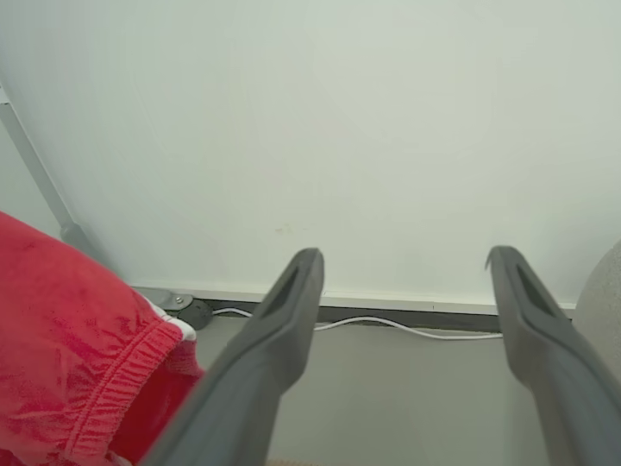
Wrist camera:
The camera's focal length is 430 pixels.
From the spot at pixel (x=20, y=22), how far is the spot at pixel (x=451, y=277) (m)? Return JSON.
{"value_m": 0.721}
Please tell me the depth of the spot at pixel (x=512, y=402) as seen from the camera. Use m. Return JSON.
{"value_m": 0.558}
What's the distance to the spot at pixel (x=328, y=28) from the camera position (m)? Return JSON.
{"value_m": 0.509}
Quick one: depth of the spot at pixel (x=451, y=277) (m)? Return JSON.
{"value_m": 0.650}
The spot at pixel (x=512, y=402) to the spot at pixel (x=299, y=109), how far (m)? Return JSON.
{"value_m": 0.501}
